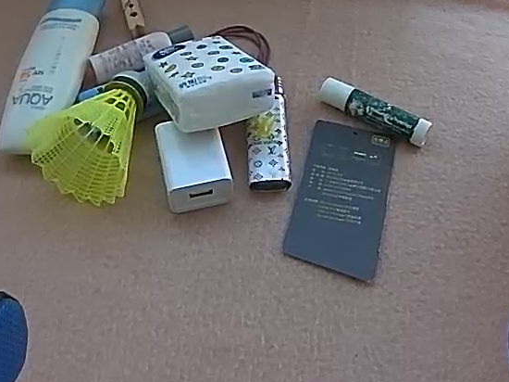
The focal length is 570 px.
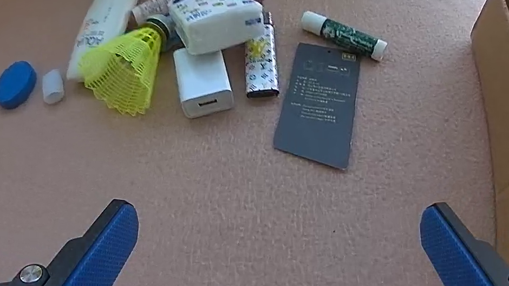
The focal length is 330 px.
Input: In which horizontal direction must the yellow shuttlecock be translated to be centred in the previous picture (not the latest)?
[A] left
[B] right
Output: B
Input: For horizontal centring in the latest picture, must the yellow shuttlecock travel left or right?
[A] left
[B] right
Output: B
